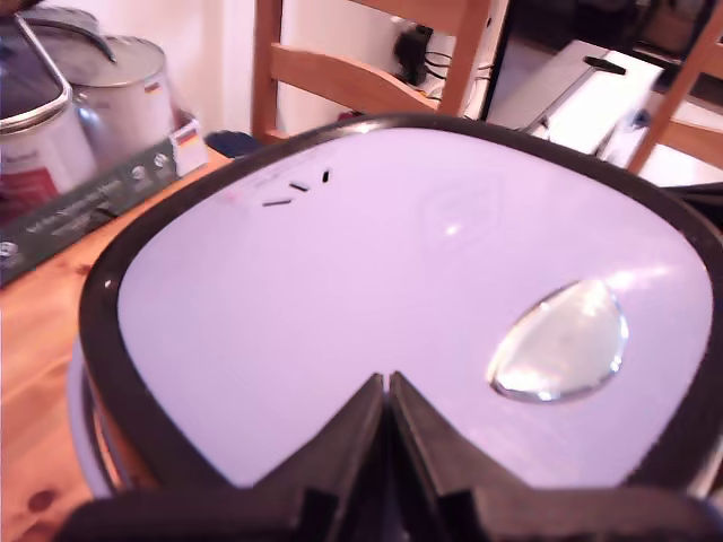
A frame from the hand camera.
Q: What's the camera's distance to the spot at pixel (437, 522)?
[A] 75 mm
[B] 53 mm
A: [A]
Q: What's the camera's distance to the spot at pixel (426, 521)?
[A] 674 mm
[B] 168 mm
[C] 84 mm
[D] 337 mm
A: [C]
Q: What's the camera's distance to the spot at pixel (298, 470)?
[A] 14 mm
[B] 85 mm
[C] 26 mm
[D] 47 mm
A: [B]
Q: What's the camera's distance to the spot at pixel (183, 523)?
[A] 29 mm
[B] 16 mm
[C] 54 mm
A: [C]
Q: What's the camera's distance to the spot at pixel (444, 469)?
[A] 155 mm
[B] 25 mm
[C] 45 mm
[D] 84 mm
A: [D]
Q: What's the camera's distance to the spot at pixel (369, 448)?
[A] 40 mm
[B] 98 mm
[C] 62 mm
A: [B]
